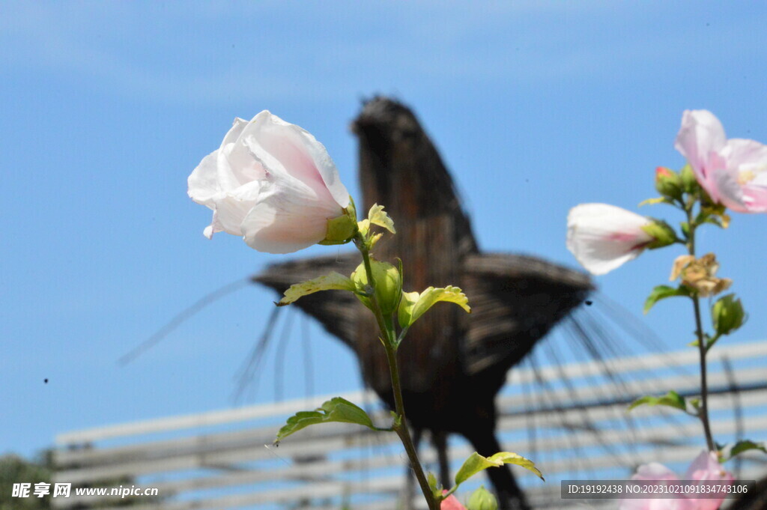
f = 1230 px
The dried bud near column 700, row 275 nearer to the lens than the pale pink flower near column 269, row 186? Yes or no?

no

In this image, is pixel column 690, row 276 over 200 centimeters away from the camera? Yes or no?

no

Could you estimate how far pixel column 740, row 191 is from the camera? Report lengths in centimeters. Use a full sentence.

From the viewpoint of this photo, pixel column 740, row 191 is 63.9 centimeters away.

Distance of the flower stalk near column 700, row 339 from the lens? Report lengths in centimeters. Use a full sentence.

The estimated depth of the flower stalk near column 700, row 339 from the camera is 67.4 centimeters.

